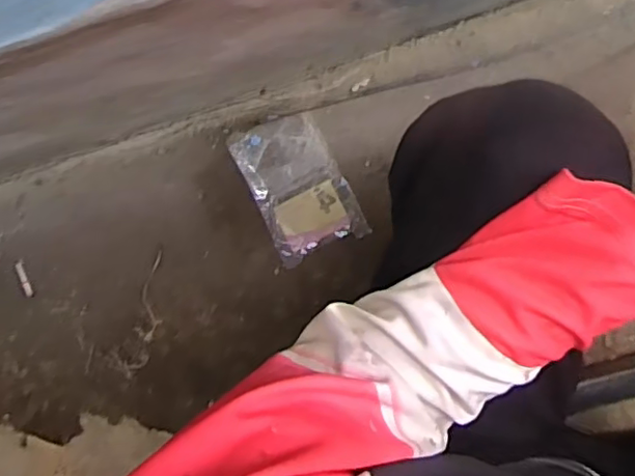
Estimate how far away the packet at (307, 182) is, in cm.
75.8
